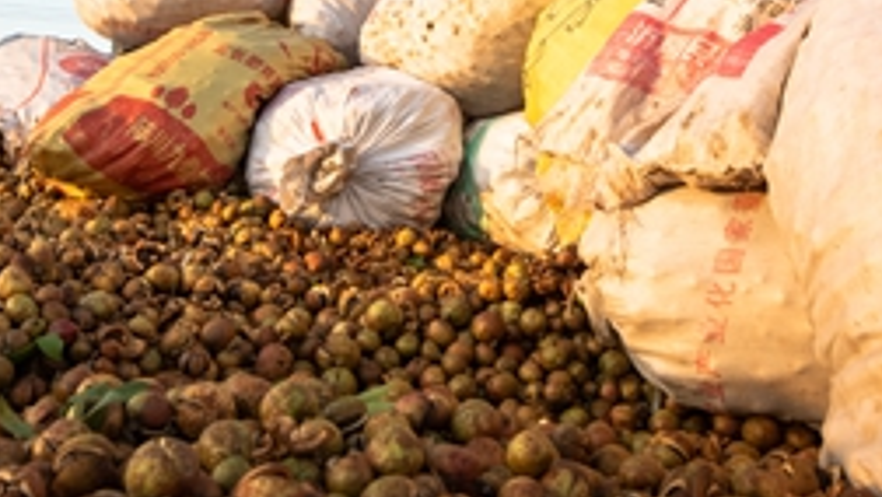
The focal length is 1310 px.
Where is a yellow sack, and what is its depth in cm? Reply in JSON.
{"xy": [173, 106], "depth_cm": 300.2}
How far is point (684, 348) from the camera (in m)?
1.878
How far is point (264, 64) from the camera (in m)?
3.140
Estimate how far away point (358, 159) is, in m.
2.864
